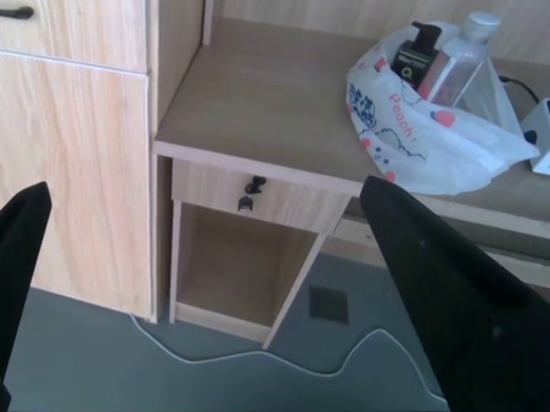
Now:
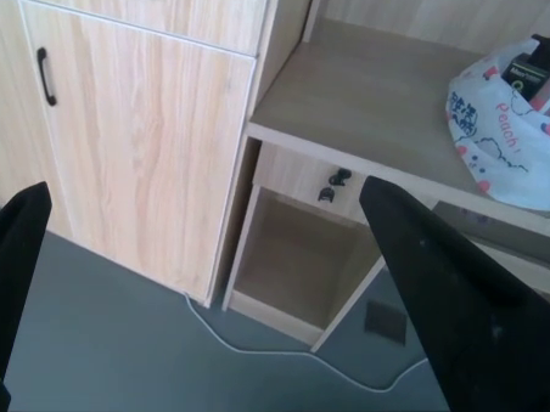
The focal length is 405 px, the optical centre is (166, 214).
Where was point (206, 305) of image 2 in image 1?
[153, 321]
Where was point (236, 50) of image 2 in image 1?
[125, 68]
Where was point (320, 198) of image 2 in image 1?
[240, 207]
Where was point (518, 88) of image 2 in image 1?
[408, 74]
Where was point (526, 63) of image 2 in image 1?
[411, 50]
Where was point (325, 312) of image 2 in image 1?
[270, 310]
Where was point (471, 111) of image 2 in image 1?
[369, 103]
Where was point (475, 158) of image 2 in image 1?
[378, 150]
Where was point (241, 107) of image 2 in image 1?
[143, 126]
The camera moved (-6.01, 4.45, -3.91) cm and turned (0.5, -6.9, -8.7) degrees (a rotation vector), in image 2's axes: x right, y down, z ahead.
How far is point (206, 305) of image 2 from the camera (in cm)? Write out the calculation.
In image 1: (153, 321)
Lens distortion: small
Corrected for the turn = (153, 321) rotated by (-0.5, 6.9, 8.7) degrees = (185, 325)
Parallax in x = 185 - 206 = -21 px
Pixels from centre = 185 - 166 = 19 px
Depth = (focal length * move right - pixels from centre * move ahead) / parallax = (405 * (-6.01) - 19 * (-3.91)) / (-21) = (-2434.05 - (-74.29)) / (-21) = -2359.76 / (-21) = 112.4 cm
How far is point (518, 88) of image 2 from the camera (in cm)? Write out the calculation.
In image 1: (408, 74)
Lens distortion: small
Corrected for the turn = (408, 74) rotated by (-0.5, 6.9, 8.7) degrees = (499, 111)
Parallax in y = 111 - 88 = 23 px
Pixels from centre = 111 - 214 = -103 px
Depth = (focal length * move down - pixels from centre * move ahead) / parallax = (405 * 4.45 - (-103) * (-3.91)) / 23 = (1802.25 - 402.73) / 23 = 1399.52 / 23 = 60.8 cm
